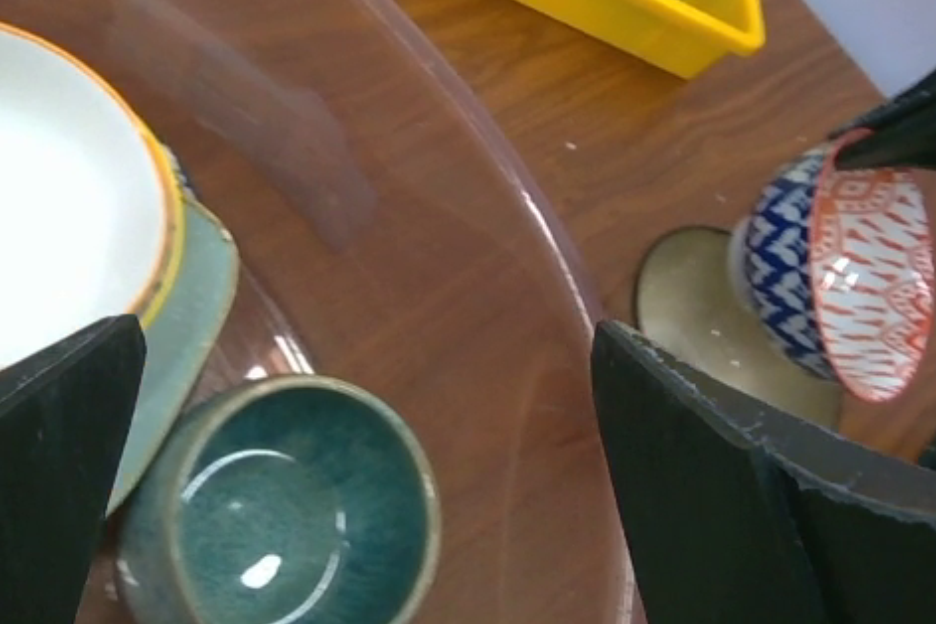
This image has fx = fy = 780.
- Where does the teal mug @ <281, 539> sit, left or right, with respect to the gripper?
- Left.
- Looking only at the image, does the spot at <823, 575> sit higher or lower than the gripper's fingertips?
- Lower.
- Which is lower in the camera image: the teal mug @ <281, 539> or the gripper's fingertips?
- The teal mug @ <281, 539>.
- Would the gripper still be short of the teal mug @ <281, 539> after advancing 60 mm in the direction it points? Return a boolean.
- False
